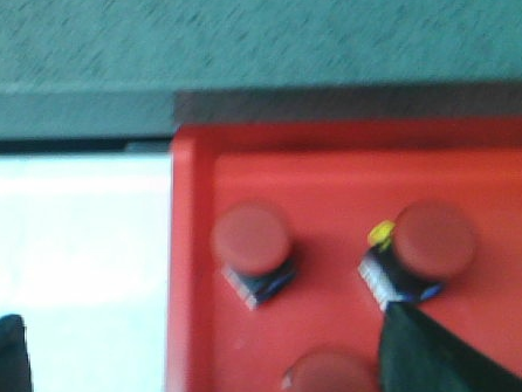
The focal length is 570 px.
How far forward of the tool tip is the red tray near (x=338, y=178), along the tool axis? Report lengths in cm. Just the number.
23.9

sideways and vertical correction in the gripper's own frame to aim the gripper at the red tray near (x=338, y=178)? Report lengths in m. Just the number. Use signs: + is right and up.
[0.085, -0.044]

